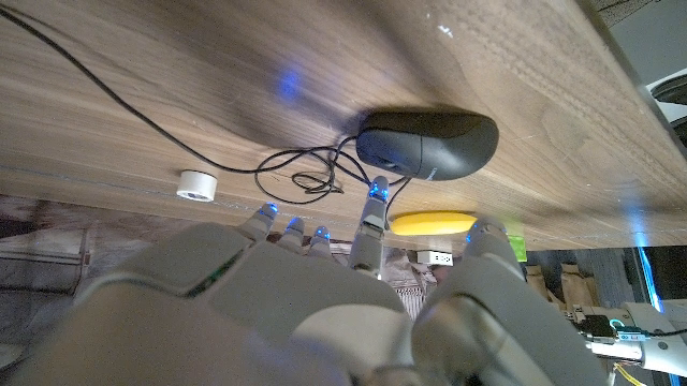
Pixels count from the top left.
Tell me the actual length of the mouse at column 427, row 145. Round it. 4 inches
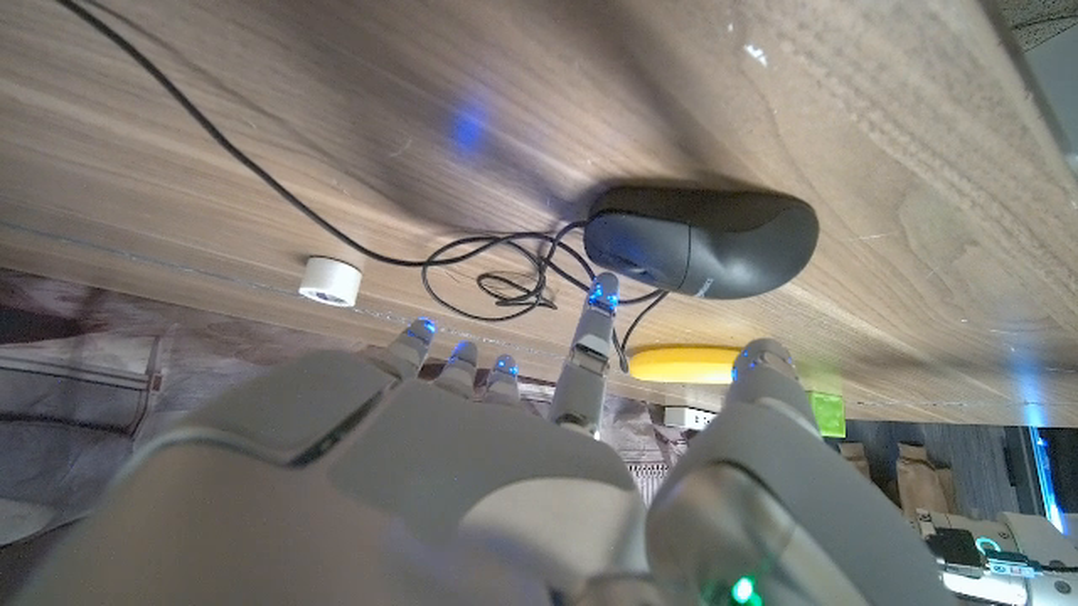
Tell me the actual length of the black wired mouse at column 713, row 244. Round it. 4 inches
